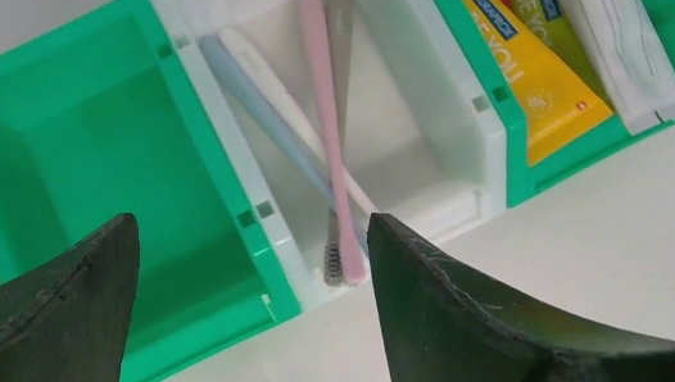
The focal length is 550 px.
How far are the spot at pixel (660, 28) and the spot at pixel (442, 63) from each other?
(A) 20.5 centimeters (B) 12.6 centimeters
B
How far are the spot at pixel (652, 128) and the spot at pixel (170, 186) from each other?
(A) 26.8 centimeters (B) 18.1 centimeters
A
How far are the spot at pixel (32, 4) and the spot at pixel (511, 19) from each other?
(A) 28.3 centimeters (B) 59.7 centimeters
A
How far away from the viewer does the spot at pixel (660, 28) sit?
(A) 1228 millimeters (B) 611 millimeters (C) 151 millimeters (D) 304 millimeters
D
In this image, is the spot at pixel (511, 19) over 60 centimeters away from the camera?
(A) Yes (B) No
B
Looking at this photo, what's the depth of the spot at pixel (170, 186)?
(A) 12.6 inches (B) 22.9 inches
A
